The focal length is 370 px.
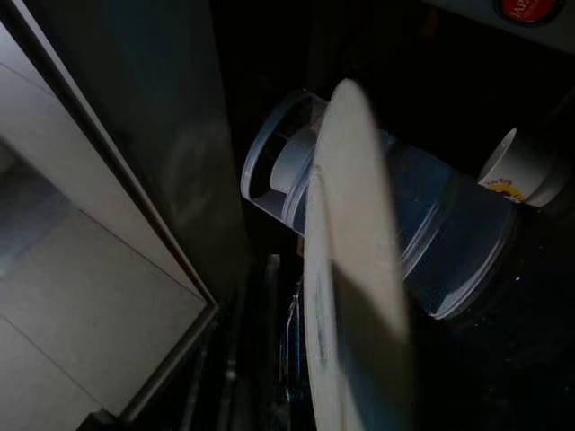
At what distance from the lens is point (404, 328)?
0.079 m

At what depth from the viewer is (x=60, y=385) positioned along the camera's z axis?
1106 mm

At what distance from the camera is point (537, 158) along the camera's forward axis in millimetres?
457

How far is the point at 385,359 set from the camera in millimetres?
81

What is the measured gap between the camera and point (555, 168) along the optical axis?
0.448m

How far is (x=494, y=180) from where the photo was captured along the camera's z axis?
48.7cm

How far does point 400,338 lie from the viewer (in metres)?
0.078

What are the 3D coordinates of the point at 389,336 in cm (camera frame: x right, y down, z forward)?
(2.3, 2.9, 8.1)

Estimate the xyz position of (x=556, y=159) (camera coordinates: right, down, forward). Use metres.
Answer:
(0.342, -0.062, 0.453)

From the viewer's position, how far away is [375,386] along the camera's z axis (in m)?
0.082

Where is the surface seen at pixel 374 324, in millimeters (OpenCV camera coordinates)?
(21, 29, 88)

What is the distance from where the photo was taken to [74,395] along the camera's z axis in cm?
109.4
